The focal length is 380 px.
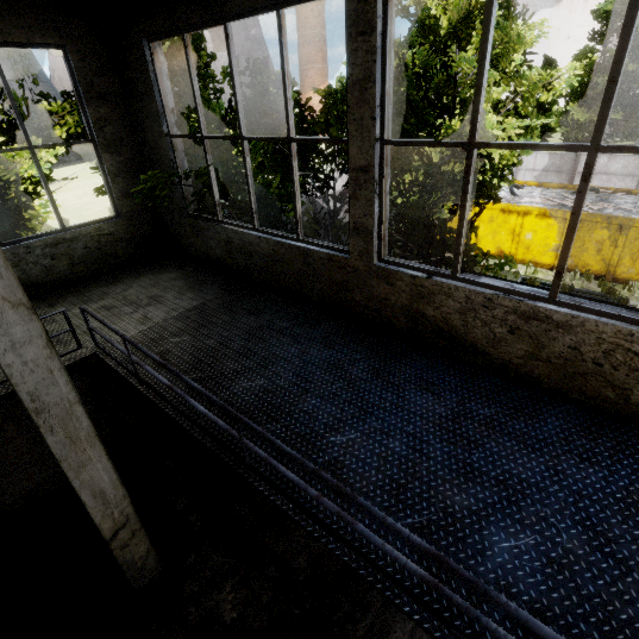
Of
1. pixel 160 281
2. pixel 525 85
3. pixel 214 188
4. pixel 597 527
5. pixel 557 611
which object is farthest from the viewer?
pixel 525 85

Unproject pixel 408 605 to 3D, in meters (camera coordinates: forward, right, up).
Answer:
(2.32, 0.54, -1.73)

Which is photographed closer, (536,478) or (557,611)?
(557,611)

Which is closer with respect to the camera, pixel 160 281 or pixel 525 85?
pixel 160 281

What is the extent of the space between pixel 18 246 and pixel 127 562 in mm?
5121

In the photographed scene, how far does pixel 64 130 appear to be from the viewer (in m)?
9.97

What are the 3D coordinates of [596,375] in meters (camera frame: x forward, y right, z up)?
(3.40, 2.49, -0.50)

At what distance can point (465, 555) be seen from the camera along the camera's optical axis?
2541mm

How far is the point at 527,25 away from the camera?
9138 millimetres

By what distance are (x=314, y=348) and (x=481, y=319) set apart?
193cm

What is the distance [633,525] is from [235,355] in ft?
12.9

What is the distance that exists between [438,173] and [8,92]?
8.21 meters

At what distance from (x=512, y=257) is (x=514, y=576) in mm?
5365

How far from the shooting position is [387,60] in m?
3.50

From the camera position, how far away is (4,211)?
978cm

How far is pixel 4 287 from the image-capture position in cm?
359

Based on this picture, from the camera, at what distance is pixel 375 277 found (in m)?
4.59

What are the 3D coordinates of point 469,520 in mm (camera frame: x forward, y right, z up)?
(2739, 1076, -1441)

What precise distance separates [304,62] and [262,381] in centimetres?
6865

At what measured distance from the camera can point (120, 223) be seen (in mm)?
7052

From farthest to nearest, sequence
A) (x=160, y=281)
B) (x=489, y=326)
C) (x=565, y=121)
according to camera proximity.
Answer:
1. (x=565, y=121)
2. (x=160, y=281)
3. (x=489, y=326)

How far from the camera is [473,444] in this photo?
331cm

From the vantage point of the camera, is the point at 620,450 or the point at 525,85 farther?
the point at 525,85
